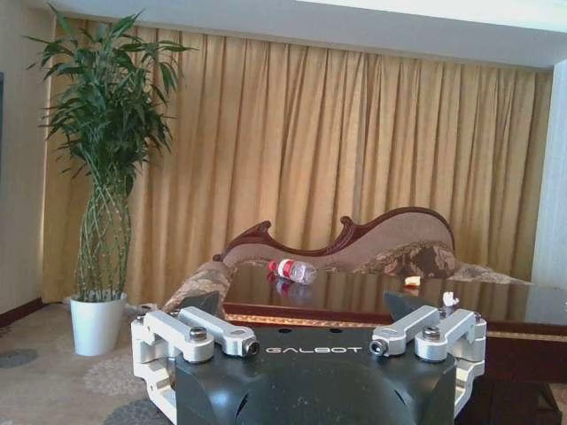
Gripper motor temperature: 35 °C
Check: the potted plant at (x=104, y=176) nearer than 1 m to camera? Return JSON.
Answer: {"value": false}
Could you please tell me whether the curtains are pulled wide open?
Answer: No, the curtains are drawn closed.
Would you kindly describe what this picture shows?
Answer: A robot gripper faces a dark, glossy table with a few small items on it, in a room with a carved-wood sofa, gold curtains and a tall plant in a white pot.
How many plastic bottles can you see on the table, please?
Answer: One bottle
Compute the norm of the vector from the potted plant at (x=104, y=176) to the point at (x=304, y=204). (Unit: meters) Return JSON.
Answer: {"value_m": 1.51}
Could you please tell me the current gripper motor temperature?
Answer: 35 °C
